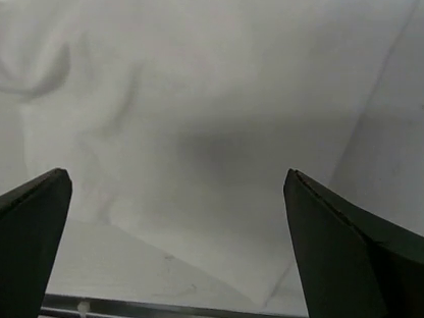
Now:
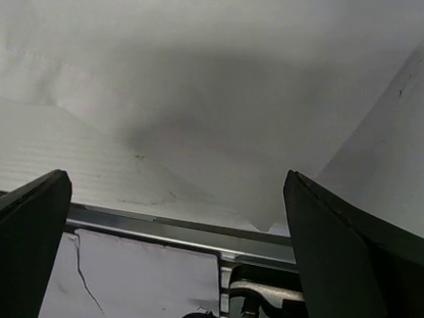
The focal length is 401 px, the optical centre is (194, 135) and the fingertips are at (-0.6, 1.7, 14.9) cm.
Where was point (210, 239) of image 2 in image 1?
out of view
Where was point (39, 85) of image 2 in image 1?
[101, 211]
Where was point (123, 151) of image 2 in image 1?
[157, 254]
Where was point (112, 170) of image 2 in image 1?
[148, 271]
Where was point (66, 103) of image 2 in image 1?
[117, 222]
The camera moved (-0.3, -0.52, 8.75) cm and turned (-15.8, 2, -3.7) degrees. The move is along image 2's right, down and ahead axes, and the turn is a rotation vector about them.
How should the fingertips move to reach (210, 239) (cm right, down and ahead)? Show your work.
In image 1: out of view, so can't triangulate
Depth by eye ≈ 21.9 cm
Right of the camera = (x - centre x) * depth / focal length = (210 - 194) * 21.9 / 401 = 0.9 cm
Down from the camera = (y - centre y) * depth / focal length = (239 - 135) * 21.9 / 401 = 5.7 cm
From the fingertips = (right, down, depth) - fingertips = (0.9, 5.7, 21.9) - (-0.6, 1.7, 14.9) = (1.5, 4.0, 7.0) cm
If I closed now, would that point be between the fingertips? no
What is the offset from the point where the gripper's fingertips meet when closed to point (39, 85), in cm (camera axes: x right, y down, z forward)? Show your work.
In image 1: (101, 211)
Lens distortion: small
Without the rotation = (101, 211) rotated by (15.8, -2, 3.7) degrees = (86, 93)
Disparity in x = 86 - 39 = 47 px
Pixels from centre = 86 - 194 = -108 px
Depth = (focal length * move right - pixels from centre * move ahead) / disparity = (401 * (-0.3) - (-108) * 8.75) / 47 = (-120.3 - (-945)) / 47 = 824.7 / 47 = 17.5 cm
Right of the camera = (x - centre x) * depth / focal length = (39 - 194) * 17.5 / 401 = -6.8 cm
Down from the camera = (y - centre y) * depth / focal length = (85 - 135) * 17.5 / 401 = -2.2 cm
From the fingertips = (right, down, depth) - fingertips = (-6.8, -2.2, 17.5) - (-0.6, 1.7, 14.9) = (-6.2, -3.9, 2.6) cm
If I closed now, would that point be between the fingertips? no
